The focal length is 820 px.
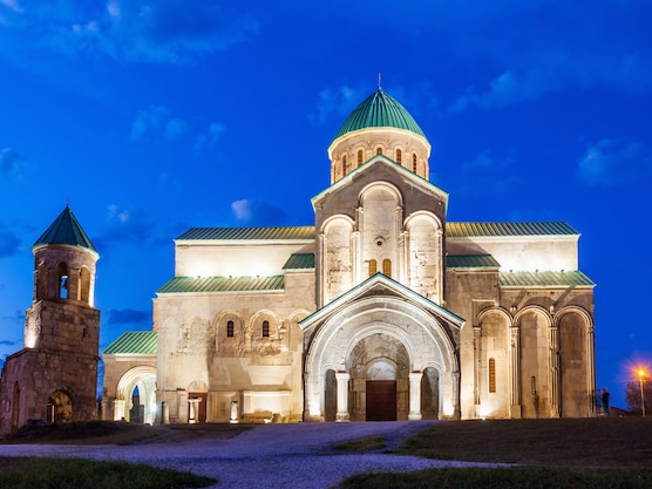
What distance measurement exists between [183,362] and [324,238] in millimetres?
9337

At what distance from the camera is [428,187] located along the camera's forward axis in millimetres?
39990

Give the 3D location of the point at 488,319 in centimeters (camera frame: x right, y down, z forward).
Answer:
(787, 364, 3980)

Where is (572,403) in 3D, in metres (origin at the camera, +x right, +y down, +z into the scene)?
(11.66, 7.53, 38.81)

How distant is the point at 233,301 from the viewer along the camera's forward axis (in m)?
41.3

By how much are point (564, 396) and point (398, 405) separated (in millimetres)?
8194

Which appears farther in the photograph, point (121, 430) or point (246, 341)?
point (246, 341)

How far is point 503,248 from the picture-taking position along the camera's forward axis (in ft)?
140

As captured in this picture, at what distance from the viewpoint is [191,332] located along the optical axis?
4109 cm

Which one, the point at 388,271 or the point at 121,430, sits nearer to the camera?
the point at 121,430

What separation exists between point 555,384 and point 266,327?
14116mm

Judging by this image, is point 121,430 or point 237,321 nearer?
point 121,430

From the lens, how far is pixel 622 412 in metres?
46.7

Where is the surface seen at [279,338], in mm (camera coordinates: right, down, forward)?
(-2280, 4617, 40292)

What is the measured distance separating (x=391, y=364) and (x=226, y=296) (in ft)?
30.7

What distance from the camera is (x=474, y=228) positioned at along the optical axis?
4396cm

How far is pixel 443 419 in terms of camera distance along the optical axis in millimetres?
32799

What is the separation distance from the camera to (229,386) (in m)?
39.9

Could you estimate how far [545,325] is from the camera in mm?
39577

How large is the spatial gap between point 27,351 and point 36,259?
16.9 ft

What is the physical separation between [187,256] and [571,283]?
1998 centimetres
